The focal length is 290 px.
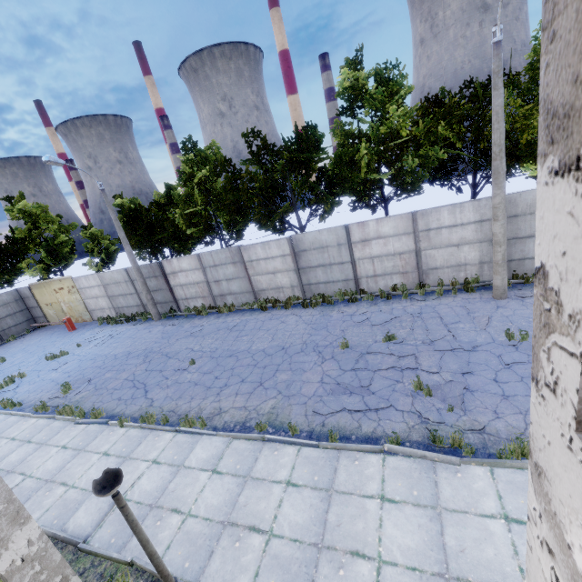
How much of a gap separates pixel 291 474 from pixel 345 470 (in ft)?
3.99

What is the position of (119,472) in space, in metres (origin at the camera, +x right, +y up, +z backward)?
(-2.06, -2.18, -3.50)

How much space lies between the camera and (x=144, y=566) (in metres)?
5.40

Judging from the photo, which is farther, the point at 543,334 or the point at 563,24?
the point at 543,334

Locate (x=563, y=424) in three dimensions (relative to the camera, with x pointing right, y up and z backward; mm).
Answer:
(1040, -509, -1111)

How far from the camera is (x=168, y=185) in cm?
2606

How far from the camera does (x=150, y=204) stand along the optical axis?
74.1 ft

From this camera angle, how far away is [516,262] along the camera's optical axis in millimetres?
12422

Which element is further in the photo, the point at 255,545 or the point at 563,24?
the point at 255,545

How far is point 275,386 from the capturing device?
9758 mm

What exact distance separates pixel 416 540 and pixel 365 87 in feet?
55.0

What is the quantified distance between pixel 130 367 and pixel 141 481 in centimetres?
749

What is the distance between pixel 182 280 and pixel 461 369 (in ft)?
52.8

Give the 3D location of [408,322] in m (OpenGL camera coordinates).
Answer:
(4.60, -1.23, -11.38)

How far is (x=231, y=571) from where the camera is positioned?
5117mm

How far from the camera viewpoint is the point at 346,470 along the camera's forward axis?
636 cm

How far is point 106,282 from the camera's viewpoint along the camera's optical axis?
20.9m

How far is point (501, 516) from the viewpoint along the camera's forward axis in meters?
4.92

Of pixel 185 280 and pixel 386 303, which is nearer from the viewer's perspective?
pixel 386 303

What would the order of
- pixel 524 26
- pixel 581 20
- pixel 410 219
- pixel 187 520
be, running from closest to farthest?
pixel 581 20 → pixel 187 520 → pixel 410 219 → pixel 524 26

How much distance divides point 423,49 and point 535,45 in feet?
229

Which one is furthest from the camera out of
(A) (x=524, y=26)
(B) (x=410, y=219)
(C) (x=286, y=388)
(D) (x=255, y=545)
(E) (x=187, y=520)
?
(A) (x=524, y=26)

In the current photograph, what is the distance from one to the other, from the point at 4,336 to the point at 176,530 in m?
28.0
